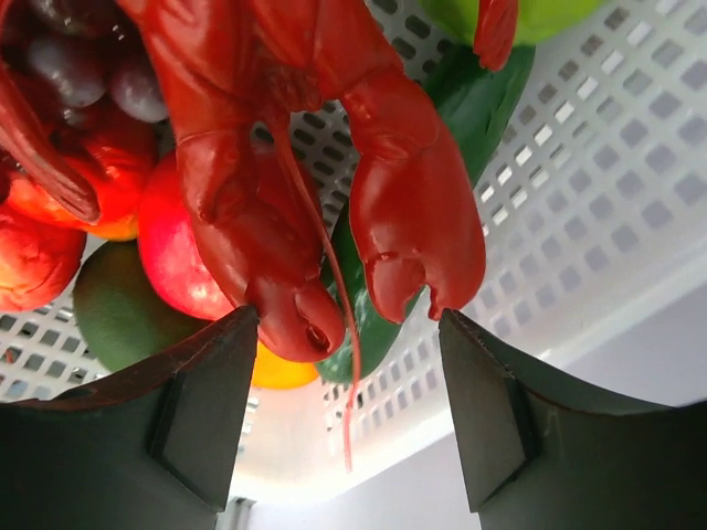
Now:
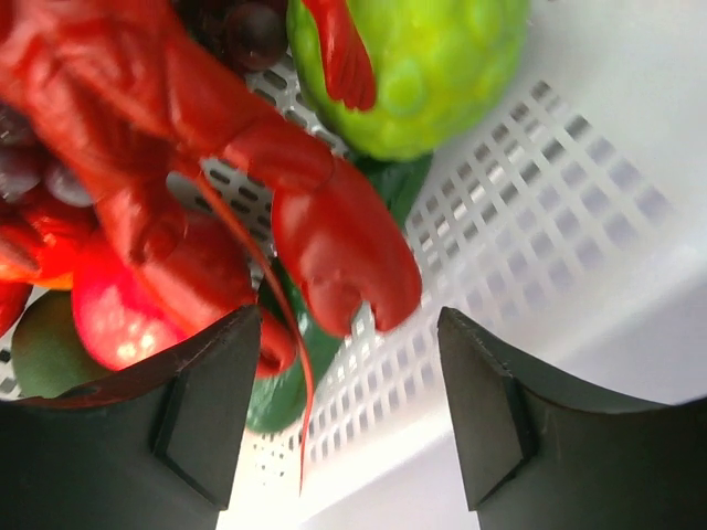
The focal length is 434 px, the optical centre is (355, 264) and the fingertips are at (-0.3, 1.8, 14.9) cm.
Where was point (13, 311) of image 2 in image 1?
[72, 265]
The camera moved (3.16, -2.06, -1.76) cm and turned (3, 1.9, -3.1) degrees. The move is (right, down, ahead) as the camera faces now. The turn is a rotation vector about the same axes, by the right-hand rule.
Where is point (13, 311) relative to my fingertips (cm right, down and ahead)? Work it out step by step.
In image 1: (72, 265)
Lens distortion: small
Corrected for the turn = (72, 265) rotated by (-3, -1.9, 3.1) degrees = (51, 272)
Parallax in y = 272 − 311 = -39 px
Pixels from centre = 272 − 264 = 8 px
Depth = (focal length × move down − pixels from centre × move ahead) / parallax = (434 × (-2.06) − 8 × (-1.76)) / (-39) = (-894.04 − (-14.08)) / (-39) = -879.96 / (-39) = 22.6 cm
Right of the camera ≈ -18.0 cm
Down from the camera ≈ 2.5 cm
From the fingertips = (right, down, depth) − fingertips = (-18.0, 2.5, 22.6) − (-0.3, 1.8, 14.9) = (-17.7, 0.7, 7.7) cm
Between the fingers? no
